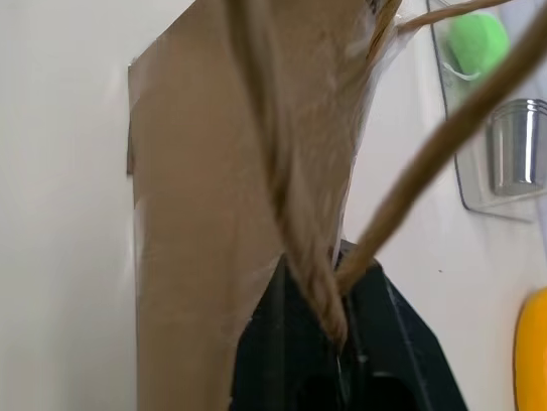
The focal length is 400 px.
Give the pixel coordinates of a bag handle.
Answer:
(299,248)

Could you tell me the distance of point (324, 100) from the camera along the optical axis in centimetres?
8.8

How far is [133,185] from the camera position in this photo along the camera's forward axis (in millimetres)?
195

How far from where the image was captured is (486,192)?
41.2 cm

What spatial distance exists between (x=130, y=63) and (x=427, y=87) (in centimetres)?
30.8

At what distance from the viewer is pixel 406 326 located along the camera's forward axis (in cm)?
6.4

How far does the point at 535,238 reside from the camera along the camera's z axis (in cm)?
48.5

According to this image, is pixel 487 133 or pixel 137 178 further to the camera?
pixel 487 133

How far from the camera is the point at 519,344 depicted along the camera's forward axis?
387 mm

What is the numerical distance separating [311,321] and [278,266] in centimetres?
1.3

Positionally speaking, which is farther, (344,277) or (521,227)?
(521,227)

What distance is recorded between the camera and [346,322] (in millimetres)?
65

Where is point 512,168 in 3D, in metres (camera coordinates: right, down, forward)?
(0.240, -0.037, 0.396)

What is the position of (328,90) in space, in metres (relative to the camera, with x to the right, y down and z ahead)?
(0.012, -0.025, 0.088)

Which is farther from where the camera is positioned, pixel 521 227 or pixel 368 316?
pixel 521 227

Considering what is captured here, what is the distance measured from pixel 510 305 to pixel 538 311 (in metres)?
0.029

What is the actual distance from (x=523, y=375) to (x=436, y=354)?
396 millimetres

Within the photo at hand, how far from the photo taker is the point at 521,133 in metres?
0.402
